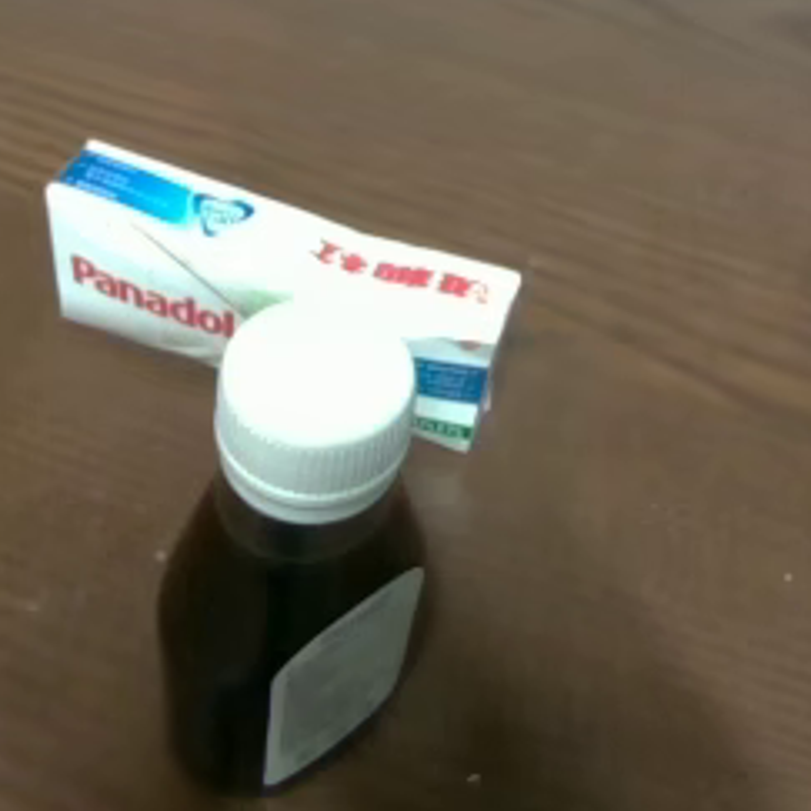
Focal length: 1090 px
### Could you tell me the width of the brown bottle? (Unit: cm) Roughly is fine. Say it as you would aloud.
Four centimetres

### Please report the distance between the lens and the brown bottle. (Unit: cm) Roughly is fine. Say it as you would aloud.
Seventeen centimetres

